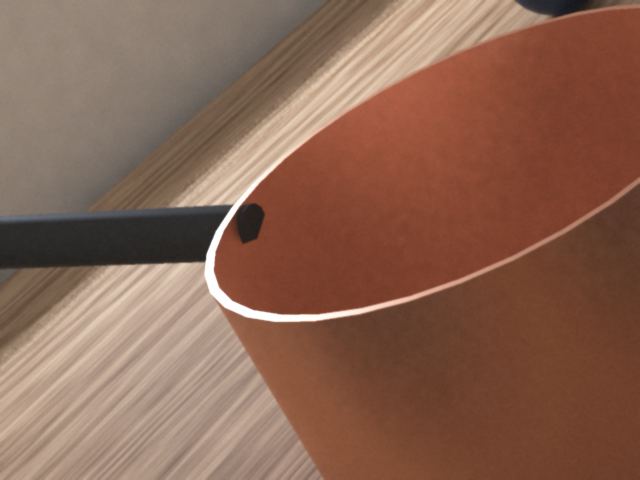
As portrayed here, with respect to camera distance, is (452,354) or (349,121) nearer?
(452,354)

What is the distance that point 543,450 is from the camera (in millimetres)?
572

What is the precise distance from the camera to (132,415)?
0.854 meters

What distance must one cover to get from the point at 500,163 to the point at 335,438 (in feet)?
0.585

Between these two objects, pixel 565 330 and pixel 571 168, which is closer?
pixel 565 330

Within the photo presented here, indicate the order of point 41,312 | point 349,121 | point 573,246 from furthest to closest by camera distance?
1. point 41,312
2. point 349,121
3. point 573,246

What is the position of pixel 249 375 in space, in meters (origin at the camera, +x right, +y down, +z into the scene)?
(-0.032, 0.062, 0.833)

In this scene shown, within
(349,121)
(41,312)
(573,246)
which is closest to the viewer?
(573,246)

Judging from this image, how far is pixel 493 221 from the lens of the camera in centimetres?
75.0

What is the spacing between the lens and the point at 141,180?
114.5 cm

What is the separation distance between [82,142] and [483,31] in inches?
10.63

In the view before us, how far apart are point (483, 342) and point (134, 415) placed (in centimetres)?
33.1

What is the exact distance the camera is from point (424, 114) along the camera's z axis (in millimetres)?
731

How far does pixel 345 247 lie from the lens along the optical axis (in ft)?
2.388

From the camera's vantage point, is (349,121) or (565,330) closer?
(565,330)

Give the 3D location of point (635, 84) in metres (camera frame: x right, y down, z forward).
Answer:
(0.122, -0.060, 0.700)

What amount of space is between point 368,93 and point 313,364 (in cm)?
52.2

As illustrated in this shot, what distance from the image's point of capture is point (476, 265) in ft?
2.477

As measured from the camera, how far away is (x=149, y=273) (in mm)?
1001

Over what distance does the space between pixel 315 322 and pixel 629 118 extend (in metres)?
0.201

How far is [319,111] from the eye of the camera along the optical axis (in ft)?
3.619

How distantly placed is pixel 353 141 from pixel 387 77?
380 millimetres

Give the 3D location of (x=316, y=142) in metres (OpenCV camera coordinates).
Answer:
(-0.001, -0.039, 0.718)
